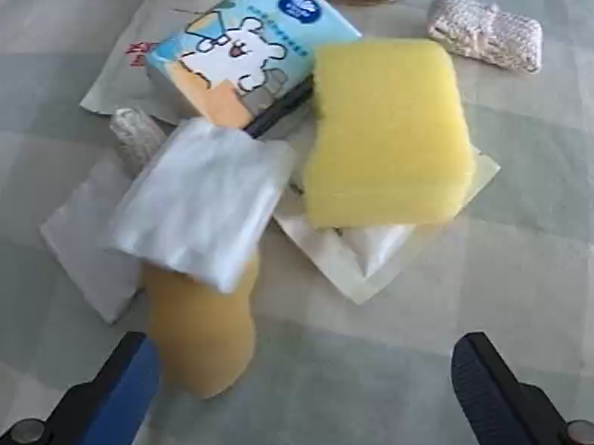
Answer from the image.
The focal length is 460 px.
### Would taping a card over the left half of the image leave the yellow sponge at x=390, y=132 mostly uncovered?
A: no
B: yes
B

### Reading the objects left to right like words in a sentence, does the yellow sponge at x=390, y=132 come before or after the blue tissue pack?
A: after
B: before
A

### If the image is split into two equal columns numbered 0 and 1 from the left, which holds the tan sponge at x=205, y=329, column 0 or column 1?
A: column 0
B: column 1
A

### A card covers exactly one half of the image, right or left. Which half must it be if the tan sponge at x=205, y=329 is showing?
A: left
B: right
B

